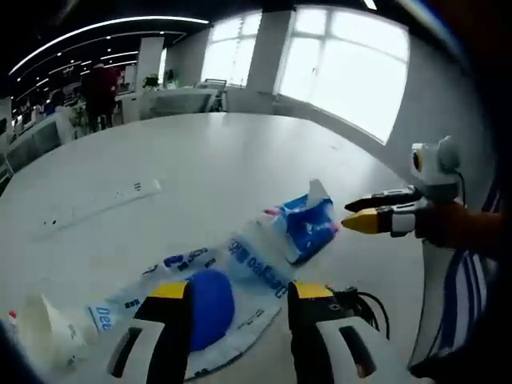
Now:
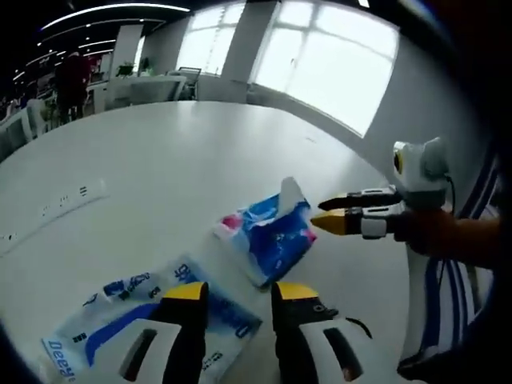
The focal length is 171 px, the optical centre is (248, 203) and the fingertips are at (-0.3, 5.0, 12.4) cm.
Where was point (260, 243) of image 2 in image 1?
[294, 226]
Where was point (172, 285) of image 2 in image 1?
[225, 257]
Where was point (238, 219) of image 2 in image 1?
[276, 211]
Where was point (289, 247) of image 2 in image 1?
[316, 234]
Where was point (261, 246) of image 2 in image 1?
[295, 229]
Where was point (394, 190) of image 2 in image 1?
[412, 189]
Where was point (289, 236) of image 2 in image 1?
[316, 227]
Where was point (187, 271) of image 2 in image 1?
[239, 246]
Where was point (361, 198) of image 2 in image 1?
[384, 197]
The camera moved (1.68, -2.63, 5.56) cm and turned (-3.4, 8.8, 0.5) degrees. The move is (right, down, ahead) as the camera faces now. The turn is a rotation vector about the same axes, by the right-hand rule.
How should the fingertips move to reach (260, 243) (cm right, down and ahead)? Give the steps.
In image 1: (294, 226)
Lens distortion: small
Without the rotation = (294, 226) rotated by (3.4, -8.8, -0.5) degrees = (267, 215)
Shift in y = 215 − 243 = -28 px
Pixels from centre = 215 − 203 = 12 px
Depth = (focal length × move down − pixels from centre × move ahead) ÷ shift = (171 × (-2.63) − 12 × 5.56) ÷ (-28) = (-449.73 − 66.72) ÷ (-28) = -516.45 ÷ (-28) = 18.4 cm
Right of the camera = (x − centre x) × depth ÷ focal length = (260 − 248) × 18.4 ÷ 171 = 1.3 cm
Down from the camera = (y − centre y) × depth ÷ focal length = (243 − 203) × 18.4 ÷ 171 = 4.3 cm
From the fingertips = (right, down, depth) − fingertips = (1.3, 4.3, 18.4) − (-0.3, 5.0, 12.4) = (1.6, -0.7, 6.0) cm
Would the fingertips close on that exact spot? no
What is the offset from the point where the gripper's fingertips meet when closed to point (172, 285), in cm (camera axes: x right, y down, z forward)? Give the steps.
In image 1: (225, 257)
Lens distortion: too large to triangulate
Depth ≈ 14.3 cm
Right of the camera ≈ -7.5 cm
Down from the camera ≈ 8.1 cm
From the fingertips = (right, down, depth) − fingertips = (-7.5, 8.1, 14.3) − (-0.3, 5.0, 12.4) = (-7.2, 3.1, 1.9) cm
Would the fingertips close on that exact spot? no
